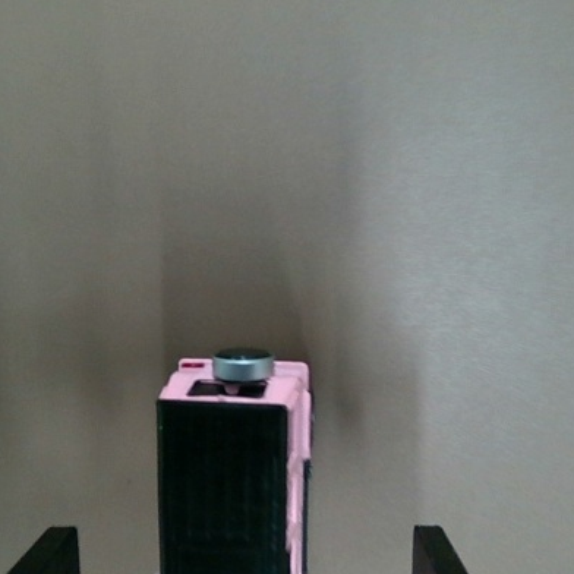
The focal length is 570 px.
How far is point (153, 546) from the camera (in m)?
0.236
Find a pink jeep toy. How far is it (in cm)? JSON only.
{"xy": [235, 410], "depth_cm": 15.8}
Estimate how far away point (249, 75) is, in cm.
20.4
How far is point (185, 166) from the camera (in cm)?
21.1
